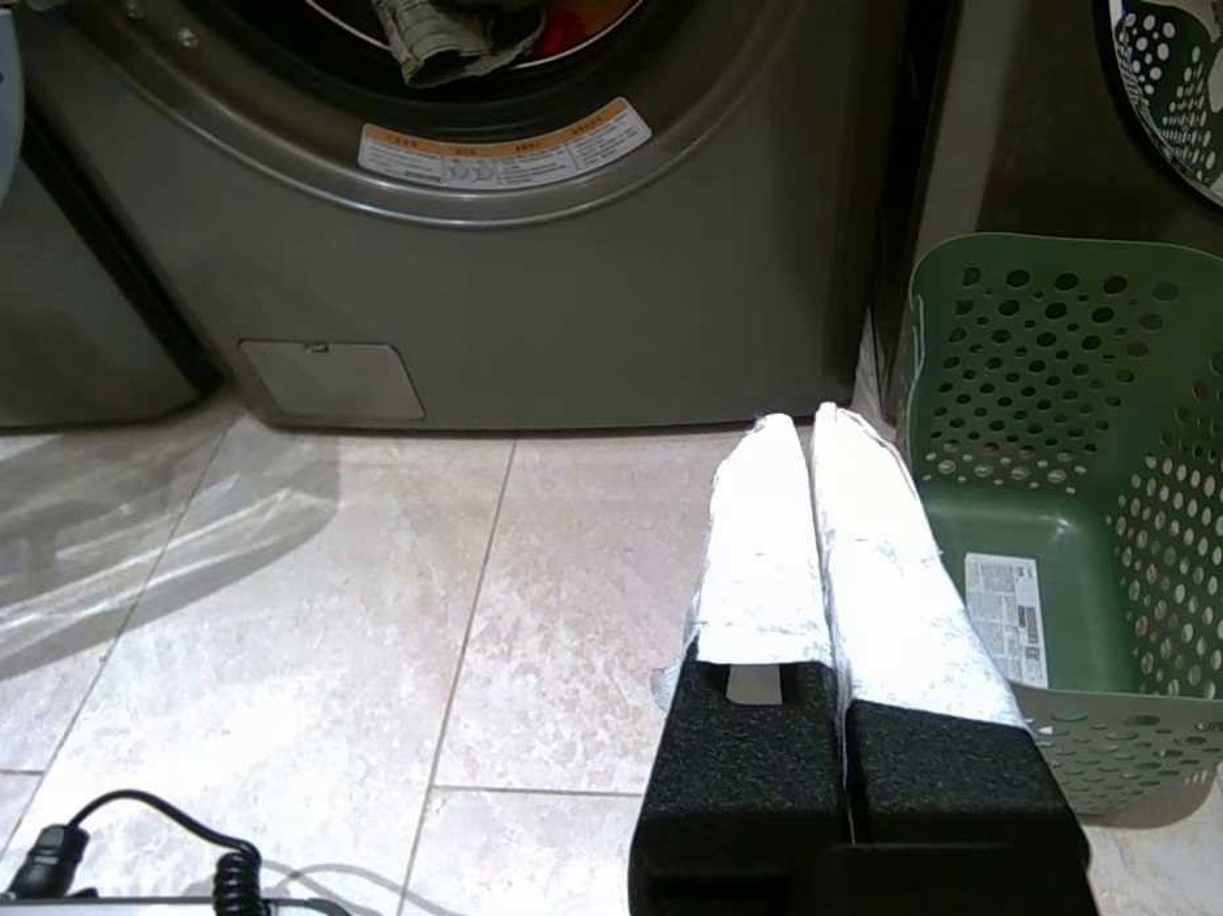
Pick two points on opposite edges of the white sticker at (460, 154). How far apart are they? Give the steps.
Actual size ≈ 24.2 cm
Opposite edges: (359, 165), (650, 134)
Apparent size = sqrt((650 - 359)^2 + (165 - 134)^2) = 293 px
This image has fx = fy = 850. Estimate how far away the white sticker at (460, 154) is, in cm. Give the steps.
Distance from the camera = focal length * actual size / apparent size = 850 * 24.2 / 293 = 70.2 cm
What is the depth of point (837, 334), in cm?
84.2
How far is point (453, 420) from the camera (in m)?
0.904
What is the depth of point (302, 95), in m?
0.660
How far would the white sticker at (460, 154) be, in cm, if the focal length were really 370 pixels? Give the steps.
Distance from the camera = focal length * actual size / apparent size = 370 * 24.2 / 293 = 30.6 cm
